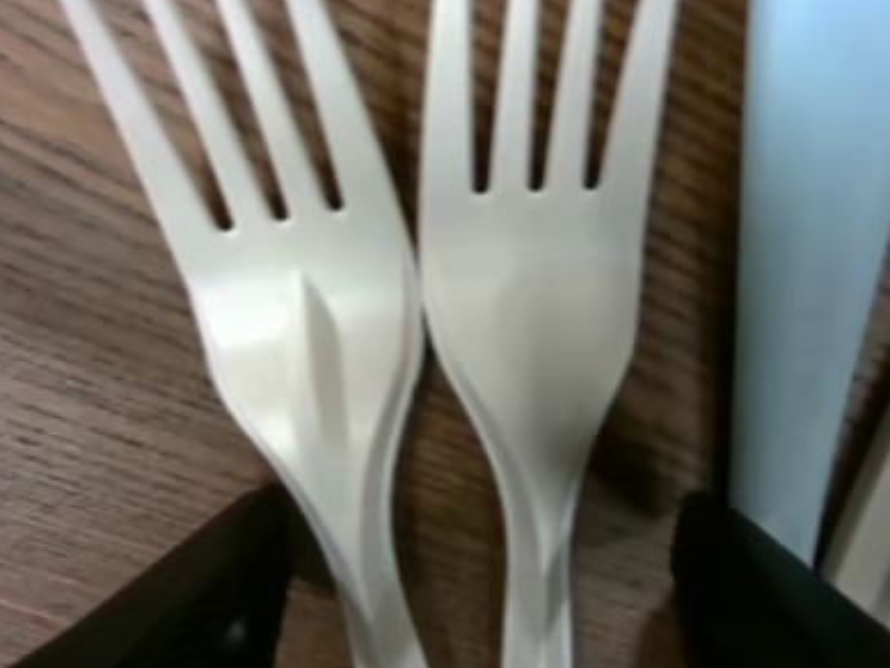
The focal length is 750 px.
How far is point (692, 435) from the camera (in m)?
0.10
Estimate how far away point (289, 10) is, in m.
0.08
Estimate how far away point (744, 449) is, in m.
0.10
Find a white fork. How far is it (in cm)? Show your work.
Location: (529, 250)
Edge pixels: (422, 257), (640, 286)
Size in pixels = sqrt((640 - 422)**2 + (286 - 257)**2) = 220 px
Physical size ~ 2.7 cm
Distance = focal length * physical size / size in pixels = 750 * 2.7 / 220 = 9.2 cm
